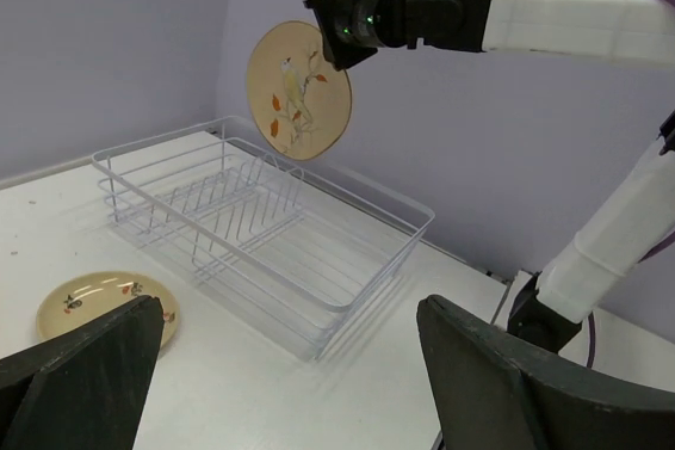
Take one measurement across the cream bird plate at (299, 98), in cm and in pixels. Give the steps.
Physical span ≈ 19.4 cm
Edges: (262, 38), (331, 146)
Span in the image = √((331 − 262)² + (146 − 38)²) = 128 px
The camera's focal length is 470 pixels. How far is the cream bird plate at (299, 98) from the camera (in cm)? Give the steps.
Distance from the camera = focal length × physical span ÷ span in the image = 470 × 19.4 ÷ 128 = 71.2 cm
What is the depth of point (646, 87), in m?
0.632
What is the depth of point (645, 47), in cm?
36.9
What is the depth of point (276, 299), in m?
0.622
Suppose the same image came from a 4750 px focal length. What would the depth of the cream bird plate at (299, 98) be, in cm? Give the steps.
Distance from the camera = focal length × physical span ÷ span in the image = 4750 × 19.4 ÷ 128 = 719.9 cm
